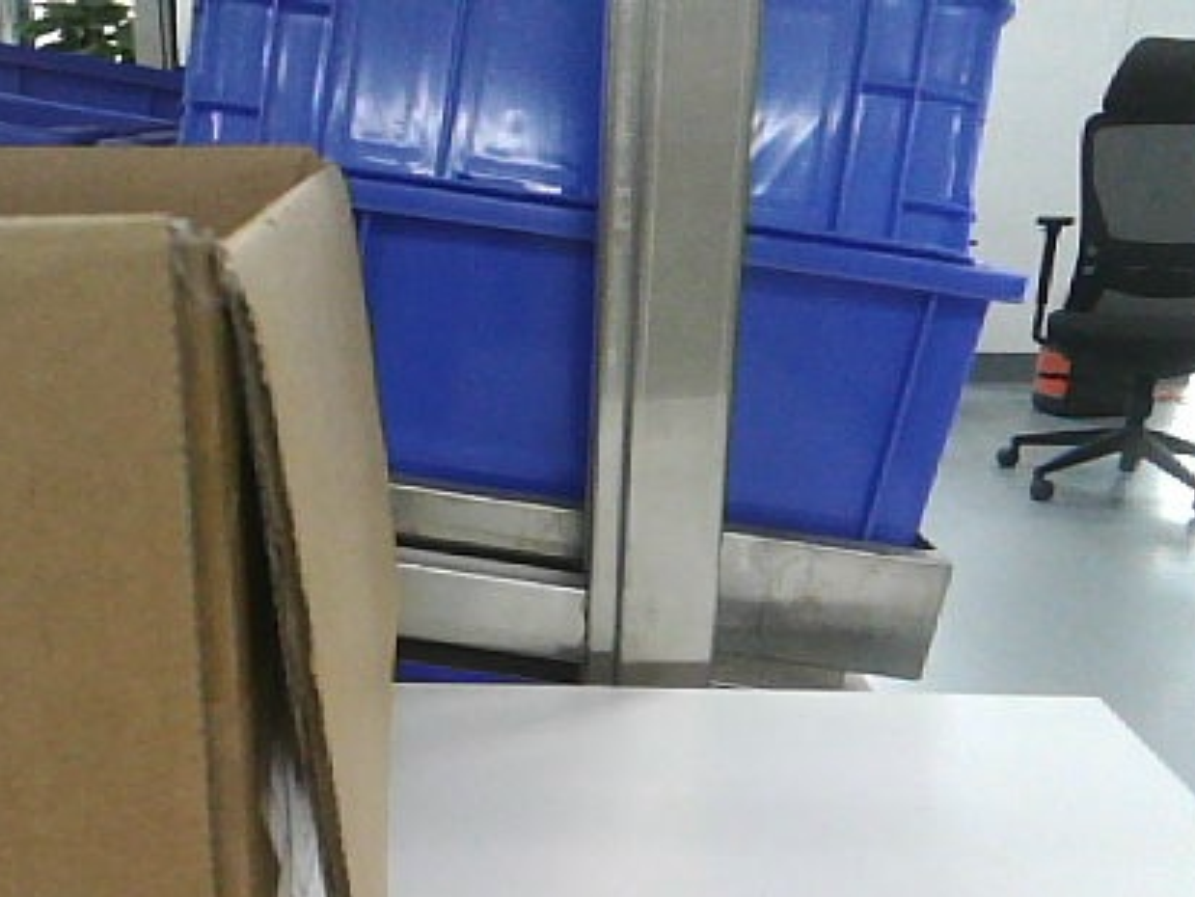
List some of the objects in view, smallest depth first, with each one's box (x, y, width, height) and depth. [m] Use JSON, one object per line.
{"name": "blue plastic bin", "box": [749, 0, 264, 258], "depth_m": 0.722}
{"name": "blue plastic bin", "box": [182, 0, 423, 203], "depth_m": 0.723}
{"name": "blue plastic bin", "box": [350, 179, 246, 316], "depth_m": 0.747}
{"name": "blue plastic bin", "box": [726, 231, 298, 313], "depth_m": 0.753}

